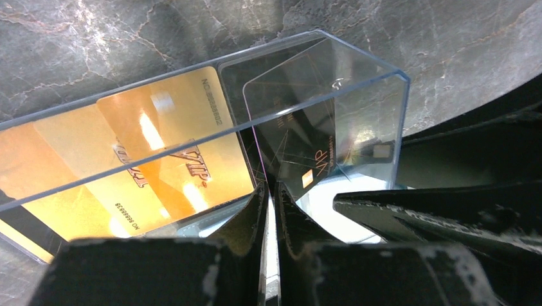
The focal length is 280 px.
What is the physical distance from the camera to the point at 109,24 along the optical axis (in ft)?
0.365

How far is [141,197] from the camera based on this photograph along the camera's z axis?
160mm

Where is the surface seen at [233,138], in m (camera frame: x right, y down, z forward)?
(-0.020, -0.008, 0.154)

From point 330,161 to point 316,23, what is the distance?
0.268ft

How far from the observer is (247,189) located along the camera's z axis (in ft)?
0.587

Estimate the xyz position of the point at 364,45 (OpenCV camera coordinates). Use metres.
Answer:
(0.051, -0.058, 0.150)

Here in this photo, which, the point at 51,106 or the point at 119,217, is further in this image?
the point at 119,217

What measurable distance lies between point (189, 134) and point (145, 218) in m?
0.065

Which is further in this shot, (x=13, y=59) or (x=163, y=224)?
(x=163, y=224)

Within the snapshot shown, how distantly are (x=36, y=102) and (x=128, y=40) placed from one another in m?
0.048

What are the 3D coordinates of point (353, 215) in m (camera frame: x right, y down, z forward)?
(0.042, 0.032, 0.142)

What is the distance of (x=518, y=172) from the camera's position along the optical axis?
109mm

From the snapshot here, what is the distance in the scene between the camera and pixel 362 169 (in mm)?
177

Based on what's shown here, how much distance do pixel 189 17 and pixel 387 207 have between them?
0.116m

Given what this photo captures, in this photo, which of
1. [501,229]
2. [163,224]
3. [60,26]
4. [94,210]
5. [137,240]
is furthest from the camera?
[163,224]

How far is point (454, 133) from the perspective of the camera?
0.114 m

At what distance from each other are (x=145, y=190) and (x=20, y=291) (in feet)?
0.382

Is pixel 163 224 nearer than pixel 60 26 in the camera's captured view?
No

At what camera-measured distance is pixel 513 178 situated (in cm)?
11.2

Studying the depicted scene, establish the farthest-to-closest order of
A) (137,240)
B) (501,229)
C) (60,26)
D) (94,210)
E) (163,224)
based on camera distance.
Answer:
(163,224) > (94,210) > (60,26) > (501,229) > (137,240)

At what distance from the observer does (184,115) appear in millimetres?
140

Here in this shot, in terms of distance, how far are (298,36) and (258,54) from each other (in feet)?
0.071

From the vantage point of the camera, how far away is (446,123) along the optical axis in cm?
12.0
